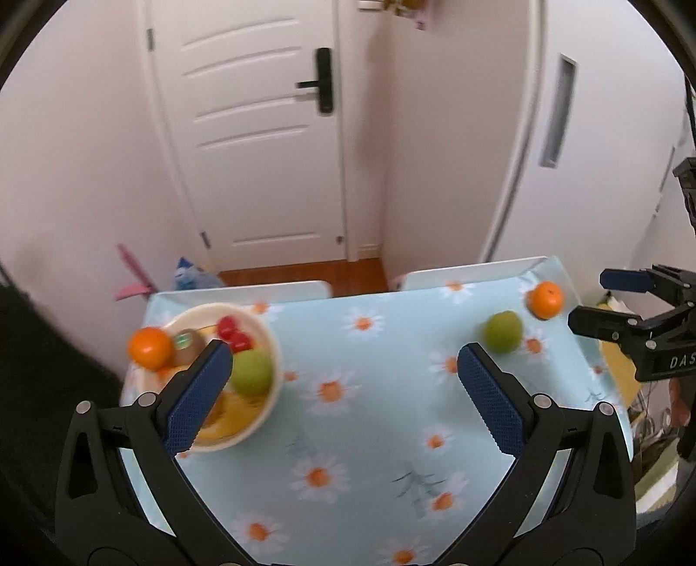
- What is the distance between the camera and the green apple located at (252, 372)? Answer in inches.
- 9.7 inches
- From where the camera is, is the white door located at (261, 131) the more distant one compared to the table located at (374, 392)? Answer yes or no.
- yes
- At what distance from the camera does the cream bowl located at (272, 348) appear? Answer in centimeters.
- 28.7 centimeters
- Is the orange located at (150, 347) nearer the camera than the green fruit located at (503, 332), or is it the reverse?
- the orange
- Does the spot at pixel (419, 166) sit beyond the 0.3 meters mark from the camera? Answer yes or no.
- yes
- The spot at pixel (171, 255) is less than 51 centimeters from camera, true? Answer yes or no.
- no
